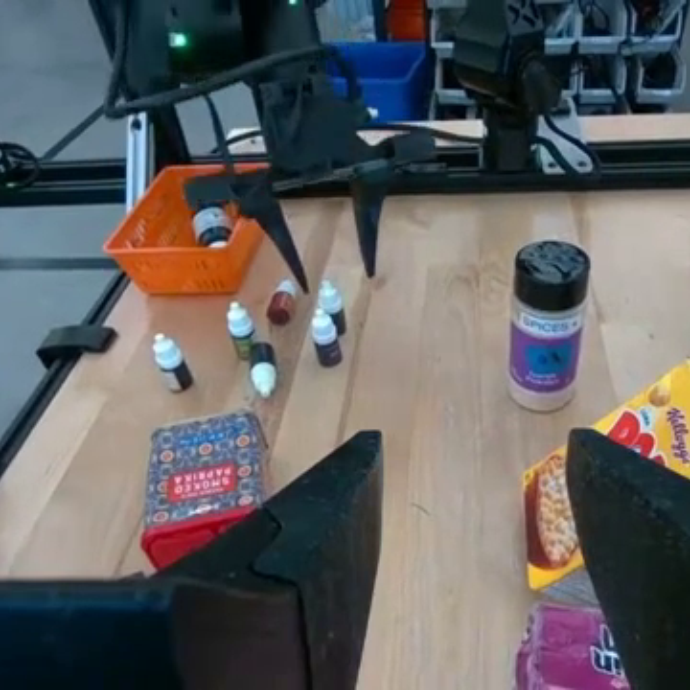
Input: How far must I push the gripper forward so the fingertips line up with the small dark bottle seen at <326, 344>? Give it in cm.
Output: 34.0
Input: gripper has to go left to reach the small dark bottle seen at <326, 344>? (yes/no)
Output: Yes
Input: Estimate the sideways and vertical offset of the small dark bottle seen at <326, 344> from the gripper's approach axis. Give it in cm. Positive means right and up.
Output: [-7.6, -10.4]
